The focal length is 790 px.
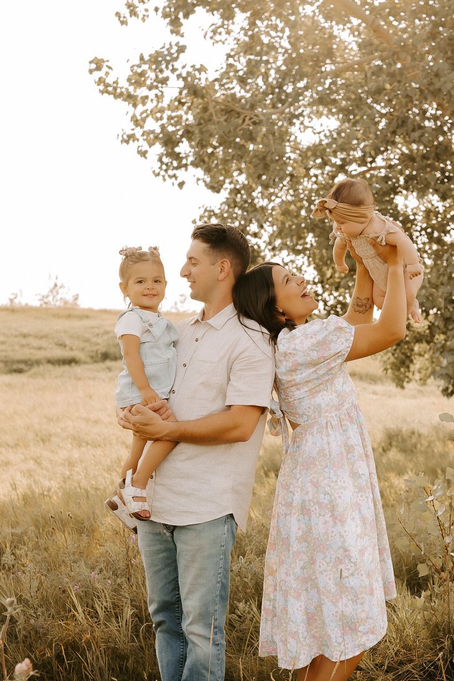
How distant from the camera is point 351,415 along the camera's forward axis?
337cm

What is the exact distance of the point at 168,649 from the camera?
3.62 m

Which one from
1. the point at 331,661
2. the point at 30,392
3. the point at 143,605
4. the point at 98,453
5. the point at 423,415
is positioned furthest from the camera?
the point at 30,392

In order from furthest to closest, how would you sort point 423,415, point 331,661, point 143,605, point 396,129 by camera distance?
point 423,415
point 396,129
point 143,605
point 331,661

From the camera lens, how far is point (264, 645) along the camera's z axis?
136 inches

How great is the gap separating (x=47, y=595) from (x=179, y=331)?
2303mm

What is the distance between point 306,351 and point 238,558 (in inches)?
108

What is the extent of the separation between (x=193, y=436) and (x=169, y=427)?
0.11 m

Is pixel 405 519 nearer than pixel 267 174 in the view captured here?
Yes

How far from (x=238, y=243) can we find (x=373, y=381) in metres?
22.6

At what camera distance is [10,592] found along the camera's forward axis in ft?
16.6

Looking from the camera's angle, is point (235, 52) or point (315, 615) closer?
point (315, 615)

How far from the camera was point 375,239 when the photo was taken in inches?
133

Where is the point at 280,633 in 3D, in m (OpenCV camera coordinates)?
(0.23, 1.26, 3.32)

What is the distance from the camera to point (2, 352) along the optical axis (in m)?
24.8

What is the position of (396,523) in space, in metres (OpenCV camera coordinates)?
(1.38, 1.50, 6.31)

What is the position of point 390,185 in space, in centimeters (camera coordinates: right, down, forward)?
(178, -169, 851)

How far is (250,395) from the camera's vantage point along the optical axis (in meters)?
3.25

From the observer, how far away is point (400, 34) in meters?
8.20

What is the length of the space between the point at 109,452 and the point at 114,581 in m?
6.87

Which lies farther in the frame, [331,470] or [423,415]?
[423,415]

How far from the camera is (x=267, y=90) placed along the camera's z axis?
8665mm

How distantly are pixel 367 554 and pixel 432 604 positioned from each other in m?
1.30
